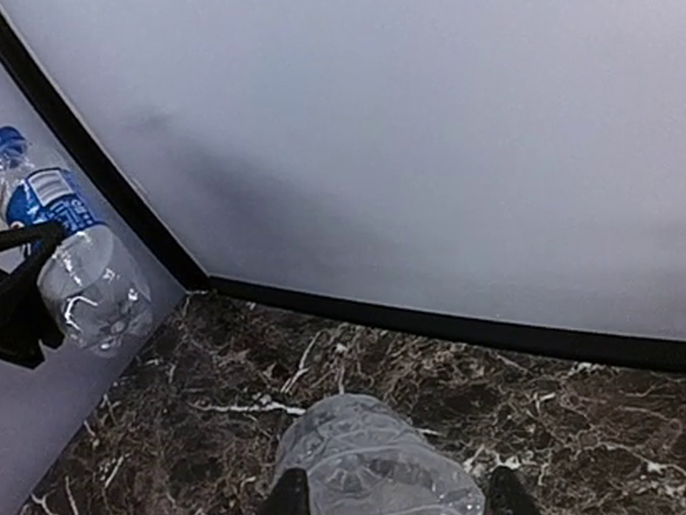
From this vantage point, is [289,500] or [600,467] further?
[600,467]

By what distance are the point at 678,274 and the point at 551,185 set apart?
99 millimetres

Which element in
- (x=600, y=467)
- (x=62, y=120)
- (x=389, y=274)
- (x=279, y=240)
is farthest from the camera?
(x=62, y=120)

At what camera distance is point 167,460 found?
0.523m

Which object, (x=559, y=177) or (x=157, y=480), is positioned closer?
(x=559, y=177)

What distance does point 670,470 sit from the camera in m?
0.280

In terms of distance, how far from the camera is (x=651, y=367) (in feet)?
1.126

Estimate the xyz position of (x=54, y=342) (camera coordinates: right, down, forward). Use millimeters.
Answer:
(-211, 65, 382)

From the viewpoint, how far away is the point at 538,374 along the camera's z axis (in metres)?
0.383

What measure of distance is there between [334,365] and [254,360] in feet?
0.346

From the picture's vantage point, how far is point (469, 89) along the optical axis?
0.298 m

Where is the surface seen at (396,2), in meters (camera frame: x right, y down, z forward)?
(0.027, -0.134, 0.281)

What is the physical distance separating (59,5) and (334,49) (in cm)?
33.5

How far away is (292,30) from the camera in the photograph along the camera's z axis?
34.0cm

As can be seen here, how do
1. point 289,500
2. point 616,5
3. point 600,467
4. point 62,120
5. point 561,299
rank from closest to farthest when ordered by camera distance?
point 289,500, point 616,5, point 600,467, point 561,299, point 62,120

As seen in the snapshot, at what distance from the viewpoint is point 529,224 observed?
1.157 ft

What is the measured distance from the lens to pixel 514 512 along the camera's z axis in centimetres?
7.8

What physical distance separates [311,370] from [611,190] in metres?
0.316

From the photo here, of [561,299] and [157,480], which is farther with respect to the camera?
[157,480]

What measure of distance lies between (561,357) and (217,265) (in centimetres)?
47.9

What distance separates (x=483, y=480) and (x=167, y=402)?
0.371 meters

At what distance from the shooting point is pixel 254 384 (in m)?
0.541

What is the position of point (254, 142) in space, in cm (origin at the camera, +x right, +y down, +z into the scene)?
(-7.4, -9.4, 46.4)
